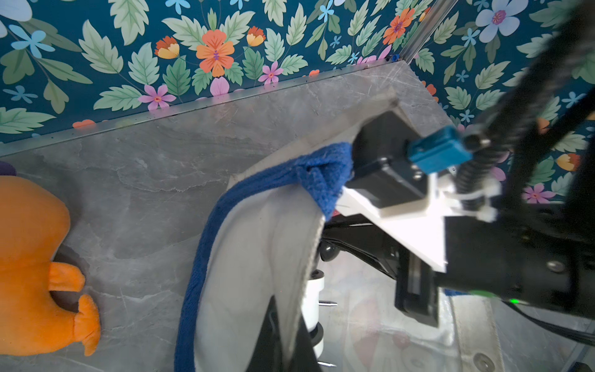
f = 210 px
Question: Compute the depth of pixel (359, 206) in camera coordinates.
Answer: approximately 10.2 centimeters

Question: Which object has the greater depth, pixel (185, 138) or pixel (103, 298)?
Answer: pixel (185, 138)

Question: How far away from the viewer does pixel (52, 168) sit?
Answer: approximately 32.6 centimeters

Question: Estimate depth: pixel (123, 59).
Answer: approximately 32.6 centimeters

